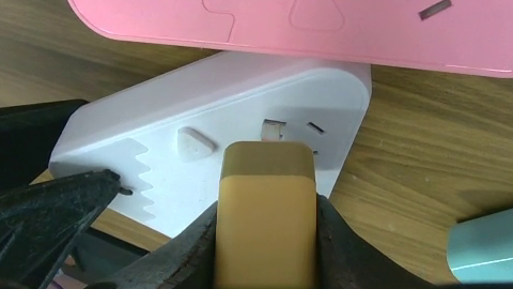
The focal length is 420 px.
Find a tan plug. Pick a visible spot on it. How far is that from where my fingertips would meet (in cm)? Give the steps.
Where the fingertips would meet: pixel (271, 205), depth ≈ 14.9 cm
Tan plug: pixel (266, 196), depth ≈ 11.3 cm
Forward = object depth − fingertip depth = 11.3 − 14.9 = -3.6 cm
Right of the fingertips ≈ 0.0 cm
Down from the fingertips ≈ -0.7 cm
Total distance = √(forward² + right² + down²) = √((-3.6)² + 0.0² + (-0.7)²) = 3.7 cm
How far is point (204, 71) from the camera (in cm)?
15.6
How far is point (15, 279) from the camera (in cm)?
17.1
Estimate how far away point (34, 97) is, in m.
0.248
